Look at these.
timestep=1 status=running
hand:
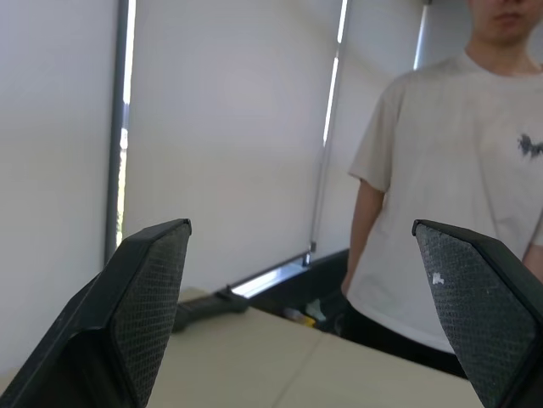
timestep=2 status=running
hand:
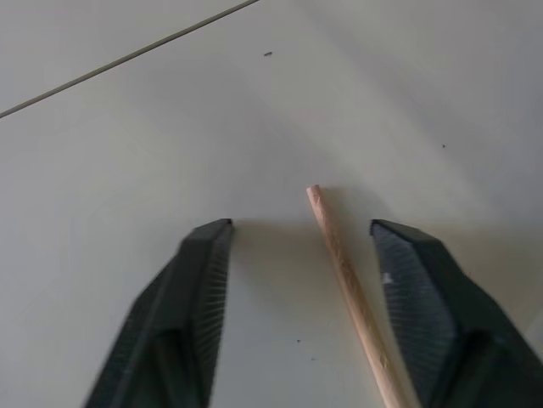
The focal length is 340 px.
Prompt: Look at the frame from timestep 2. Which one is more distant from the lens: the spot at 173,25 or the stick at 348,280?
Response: The spot at 173,25

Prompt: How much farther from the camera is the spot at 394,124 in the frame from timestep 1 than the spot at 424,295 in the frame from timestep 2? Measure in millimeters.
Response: 771 millimeters

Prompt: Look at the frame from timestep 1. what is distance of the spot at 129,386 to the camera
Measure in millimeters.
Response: Approx. 66 millimeters

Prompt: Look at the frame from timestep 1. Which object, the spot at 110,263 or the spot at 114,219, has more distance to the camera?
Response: The spot at 114,219

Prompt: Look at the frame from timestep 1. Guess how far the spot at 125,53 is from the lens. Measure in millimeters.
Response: Approx. 897 millimeters

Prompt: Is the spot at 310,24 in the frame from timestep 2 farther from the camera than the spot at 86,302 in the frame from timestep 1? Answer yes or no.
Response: Yes

